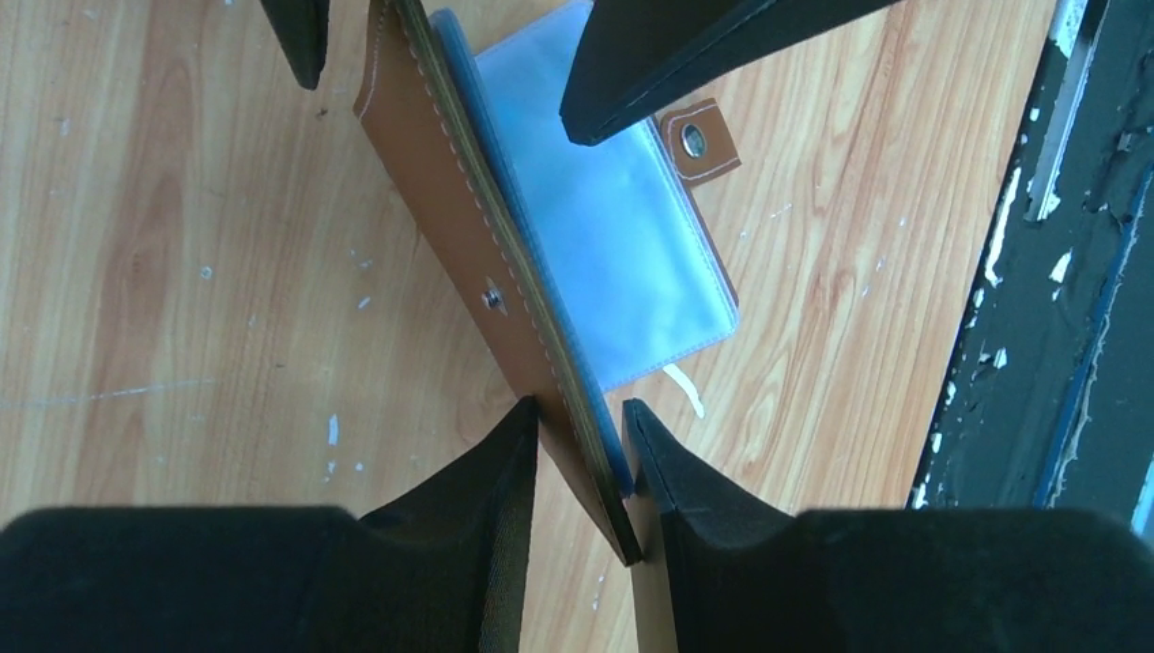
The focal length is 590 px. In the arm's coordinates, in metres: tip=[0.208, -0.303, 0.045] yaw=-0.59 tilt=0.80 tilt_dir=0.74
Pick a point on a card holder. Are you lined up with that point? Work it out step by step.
Card holder: at (566, 234)
Spot straight below the gripper: (557, 379)
Offset right in the picture ~ -0.005 m
Offset up in the picture ~ 0.042 m
Picture right, in the arm's axes = (cos(yaw), sin(yaw)) = (cos(-0.59), sin(-0.59)) = (0.831, -0.556)
Picture up, in the arm's axes = (-sin(yaw), cos(yaw)) = (0.556, 0.831)
Move = offset right * picture right + offset up * picture up = -0.005 * (0.831, -0.556) + 0.042 * (0.556, 0.831) = (0.019, 0.038) m
Goal = tip + move = (0.208, -0.303) + (0.019, 0.038) = (0.227, -0.265) m
Length of the move = sqrt(0.019**2 + 0.038**2) = 0.042 m
Lined up (within 0.02 m)? 0.042 >= 0.02, so no
